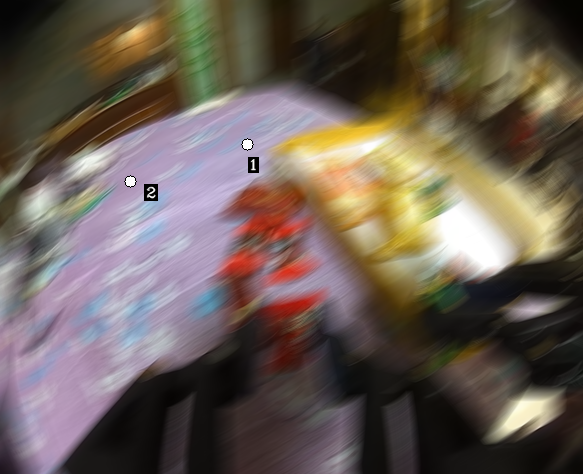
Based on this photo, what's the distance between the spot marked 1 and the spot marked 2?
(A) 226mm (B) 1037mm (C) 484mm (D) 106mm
A

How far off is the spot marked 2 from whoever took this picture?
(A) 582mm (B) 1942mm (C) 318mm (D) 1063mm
C

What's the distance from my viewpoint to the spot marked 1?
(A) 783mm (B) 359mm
B

